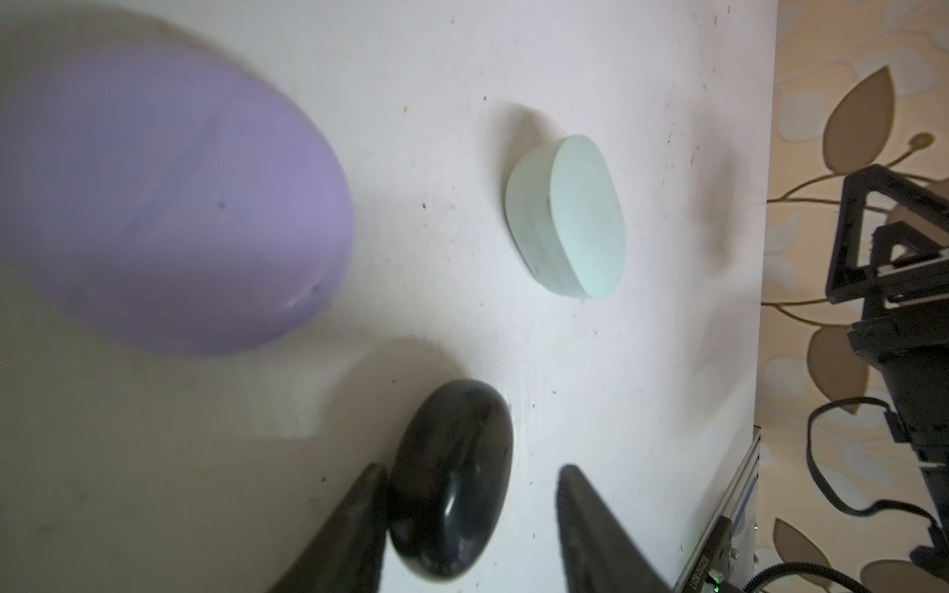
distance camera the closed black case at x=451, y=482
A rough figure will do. 3 inches.
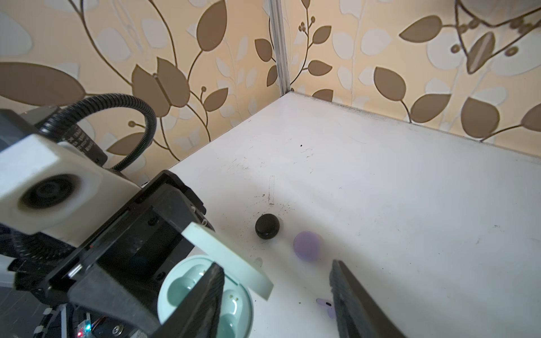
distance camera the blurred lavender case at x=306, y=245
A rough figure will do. 13 inches.
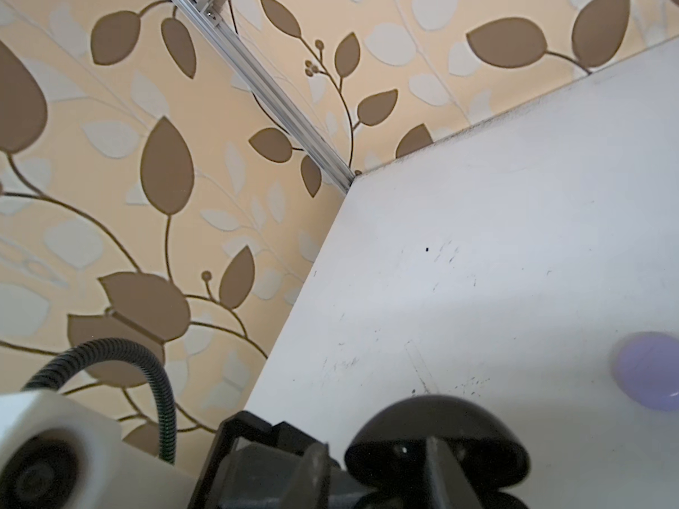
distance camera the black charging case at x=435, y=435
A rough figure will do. 4 inches.
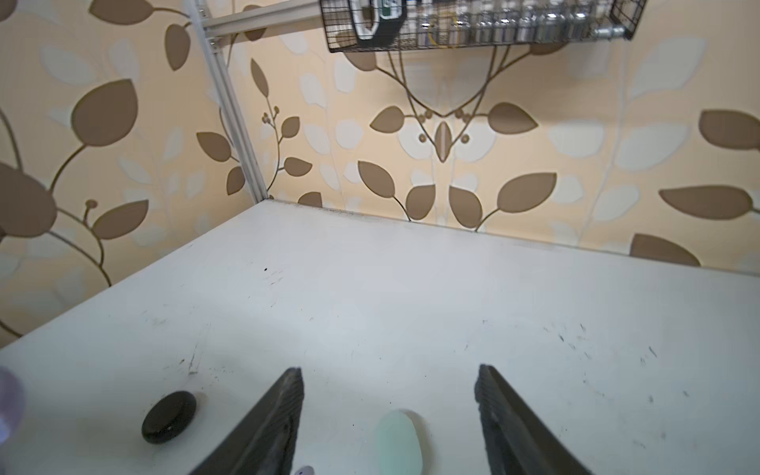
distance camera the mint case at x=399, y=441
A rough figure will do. 10 inches.
